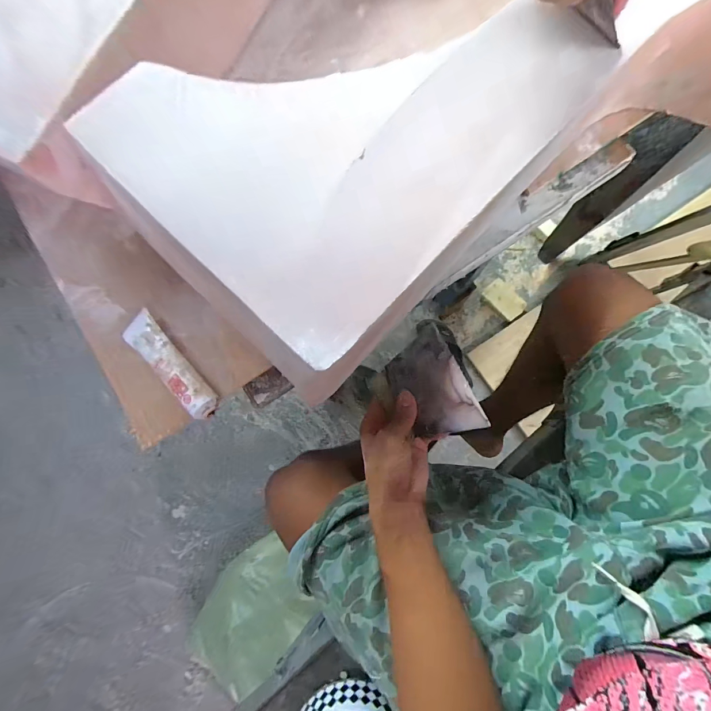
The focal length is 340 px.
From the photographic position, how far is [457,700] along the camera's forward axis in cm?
28.1

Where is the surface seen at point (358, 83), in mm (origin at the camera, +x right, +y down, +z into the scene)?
(3, -264, 329)

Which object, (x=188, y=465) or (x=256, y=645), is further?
(x=188, y=465)

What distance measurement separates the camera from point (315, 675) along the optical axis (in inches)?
17.41

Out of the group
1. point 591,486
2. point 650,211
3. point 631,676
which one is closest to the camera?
point 631,676

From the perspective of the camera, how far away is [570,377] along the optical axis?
1.427 feet

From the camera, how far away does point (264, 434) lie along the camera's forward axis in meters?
1.176

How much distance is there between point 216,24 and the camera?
0.422m

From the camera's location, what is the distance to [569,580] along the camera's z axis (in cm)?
33.1

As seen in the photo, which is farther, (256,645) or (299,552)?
(256,645)

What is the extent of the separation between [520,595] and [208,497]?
3.455ft

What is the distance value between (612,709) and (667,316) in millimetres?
373

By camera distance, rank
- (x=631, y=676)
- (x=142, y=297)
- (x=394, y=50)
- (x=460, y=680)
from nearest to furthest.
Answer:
1. (x=631, y=676)
2. (x=460, y=680)
3. (x=142, y=297)
4. (x=394, y=50)

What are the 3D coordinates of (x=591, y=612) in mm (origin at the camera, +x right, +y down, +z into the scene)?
(212, 231, 306)

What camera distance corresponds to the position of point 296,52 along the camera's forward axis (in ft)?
1.627

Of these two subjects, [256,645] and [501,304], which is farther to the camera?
[501,304]

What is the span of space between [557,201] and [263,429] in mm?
1026

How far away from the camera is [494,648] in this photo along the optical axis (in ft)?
1.067

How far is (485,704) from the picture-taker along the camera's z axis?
0.284 meters

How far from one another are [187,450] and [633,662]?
1.188 meters

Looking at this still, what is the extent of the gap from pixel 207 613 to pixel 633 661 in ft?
3.485

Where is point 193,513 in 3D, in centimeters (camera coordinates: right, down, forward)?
(-54.7, 53.4, 114.6)

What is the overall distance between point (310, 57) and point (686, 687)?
2.445 ft
